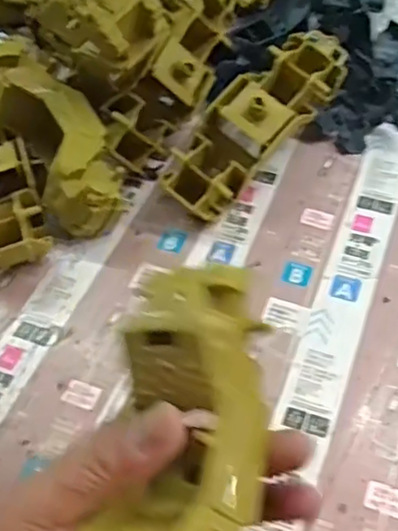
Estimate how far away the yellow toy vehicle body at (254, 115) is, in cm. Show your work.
Opposite edges: (333, 37), (176, 200)
Physical size ≈ 17.3 cm
Size in pixels = √((333 - 176)² + (200 - 37)²) = 226 px
Focal length ≈ 630 px
Depth = focal length × physical size / size in pixels = 630 × 17.3 / 226 = 48.2 cm
